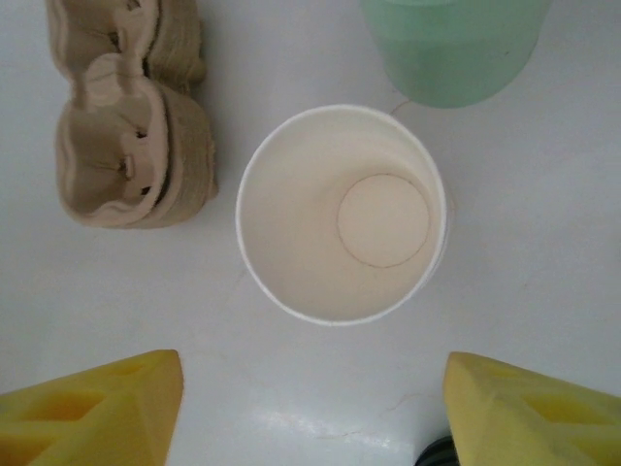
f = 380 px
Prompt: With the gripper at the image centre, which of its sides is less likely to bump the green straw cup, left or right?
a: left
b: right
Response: a: left

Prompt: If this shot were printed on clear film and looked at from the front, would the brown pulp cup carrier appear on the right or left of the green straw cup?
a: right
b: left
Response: b: left

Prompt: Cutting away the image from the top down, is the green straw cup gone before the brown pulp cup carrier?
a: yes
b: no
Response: a: yes

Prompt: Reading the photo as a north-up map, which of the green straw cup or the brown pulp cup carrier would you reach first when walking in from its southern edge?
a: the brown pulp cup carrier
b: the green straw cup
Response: a: the brown pulp cup carrier

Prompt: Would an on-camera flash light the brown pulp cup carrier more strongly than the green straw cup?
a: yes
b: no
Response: b: no

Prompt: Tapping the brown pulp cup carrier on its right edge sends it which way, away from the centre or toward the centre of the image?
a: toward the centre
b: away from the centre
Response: b: away from the centre

